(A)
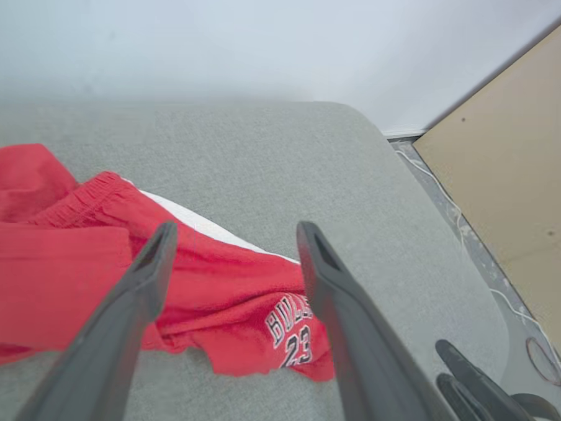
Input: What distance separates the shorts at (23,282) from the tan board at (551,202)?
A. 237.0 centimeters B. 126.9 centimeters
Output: B. 126.9 centimeters
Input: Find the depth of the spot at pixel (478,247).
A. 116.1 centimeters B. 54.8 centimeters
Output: A. 116.1 centimeters
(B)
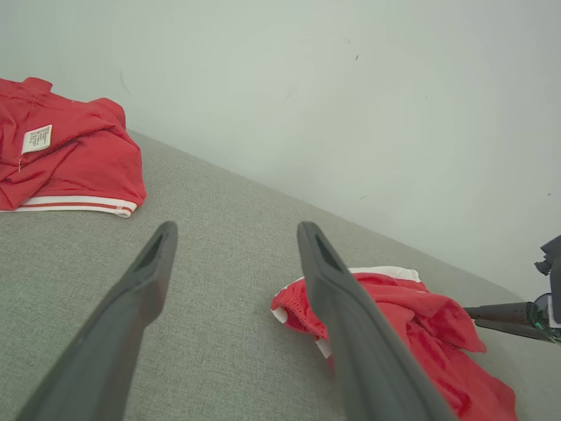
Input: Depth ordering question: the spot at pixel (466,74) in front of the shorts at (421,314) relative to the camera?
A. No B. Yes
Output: A. No
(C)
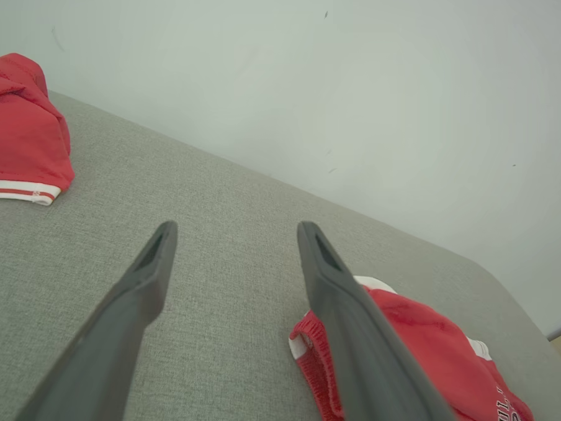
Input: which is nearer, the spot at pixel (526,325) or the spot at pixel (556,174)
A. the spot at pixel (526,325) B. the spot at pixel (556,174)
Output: A. the spot at pixel (526,325)
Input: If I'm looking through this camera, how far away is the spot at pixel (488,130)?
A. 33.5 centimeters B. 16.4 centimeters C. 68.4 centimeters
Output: C. 68.4 centimeters
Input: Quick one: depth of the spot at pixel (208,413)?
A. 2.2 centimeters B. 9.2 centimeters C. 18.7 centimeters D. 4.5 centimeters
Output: C. 18.7 centimeters
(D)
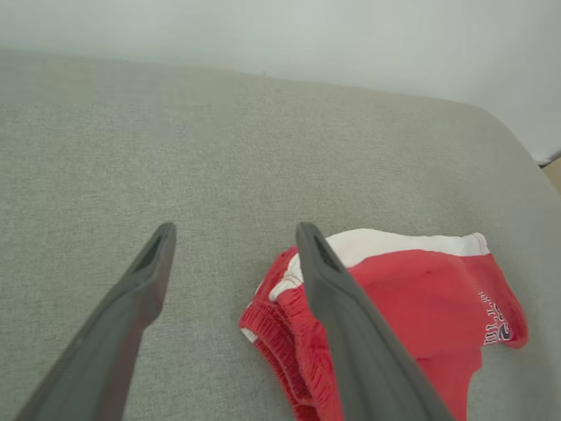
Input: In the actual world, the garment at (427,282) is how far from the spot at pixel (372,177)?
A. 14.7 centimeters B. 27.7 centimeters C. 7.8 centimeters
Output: A. 14.7 centimeters
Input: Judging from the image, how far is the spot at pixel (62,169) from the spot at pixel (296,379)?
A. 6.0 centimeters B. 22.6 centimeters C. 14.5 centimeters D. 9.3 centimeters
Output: B. 22.6 centimeters
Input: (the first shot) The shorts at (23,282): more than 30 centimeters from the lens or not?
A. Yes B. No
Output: B. No
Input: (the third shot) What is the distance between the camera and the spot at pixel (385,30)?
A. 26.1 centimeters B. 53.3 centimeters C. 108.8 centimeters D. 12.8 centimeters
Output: B. 53.3 centimeters
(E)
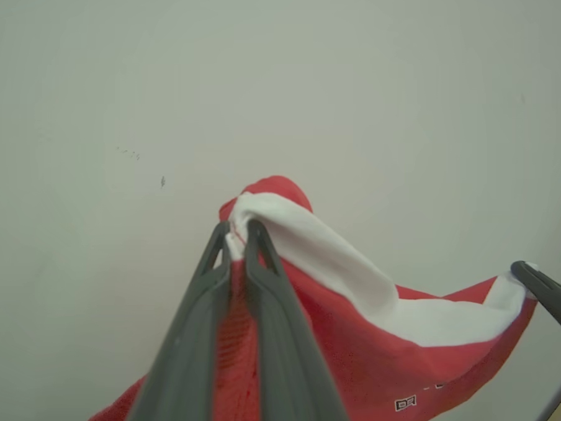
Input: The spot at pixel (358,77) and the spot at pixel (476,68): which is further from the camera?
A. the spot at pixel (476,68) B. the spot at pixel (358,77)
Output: A. the spot at pixel (476,68)
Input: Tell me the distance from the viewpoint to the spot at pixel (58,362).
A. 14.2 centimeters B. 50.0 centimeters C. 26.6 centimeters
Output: C. 26.6 centimeters
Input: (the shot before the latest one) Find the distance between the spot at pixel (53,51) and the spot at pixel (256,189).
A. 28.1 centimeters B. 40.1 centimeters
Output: B. 40.1 centimeters
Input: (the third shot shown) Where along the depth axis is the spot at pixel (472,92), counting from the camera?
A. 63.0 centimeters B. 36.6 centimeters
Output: A. 63.0 centimeters
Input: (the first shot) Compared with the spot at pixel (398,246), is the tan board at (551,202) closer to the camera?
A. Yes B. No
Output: B. No
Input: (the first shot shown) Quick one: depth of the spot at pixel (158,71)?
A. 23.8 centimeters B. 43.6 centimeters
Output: B. 43.6 centimeters
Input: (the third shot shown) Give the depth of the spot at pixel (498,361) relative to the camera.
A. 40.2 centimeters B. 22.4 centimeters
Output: A. 40.2 centimeters
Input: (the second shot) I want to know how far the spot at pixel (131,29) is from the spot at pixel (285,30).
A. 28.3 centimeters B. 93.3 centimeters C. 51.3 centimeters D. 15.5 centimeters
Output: A. 28.3 centimeters
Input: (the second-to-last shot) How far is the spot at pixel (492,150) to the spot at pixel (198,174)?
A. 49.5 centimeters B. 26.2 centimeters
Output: A. 49.5 centimeters
